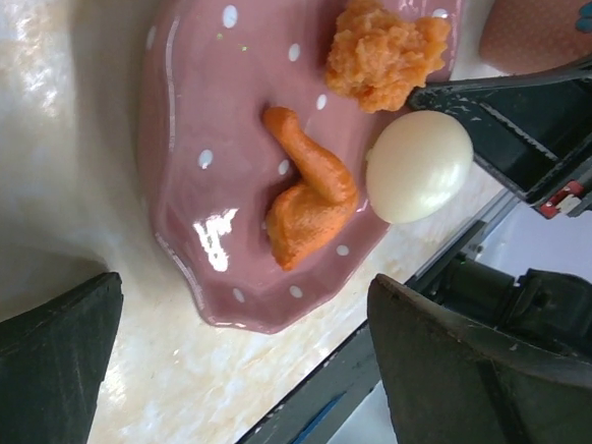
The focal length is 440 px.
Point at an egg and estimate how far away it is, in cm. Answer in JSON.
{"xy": [419, 156], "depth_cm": 20.7}
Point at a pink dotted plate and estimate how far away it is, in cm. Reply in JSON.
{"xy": [240, 35], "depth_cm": 14.2}
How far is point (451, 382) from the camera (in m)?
0.090
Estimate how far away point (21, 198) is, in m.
0.118
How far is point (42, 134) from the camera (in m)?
0.115
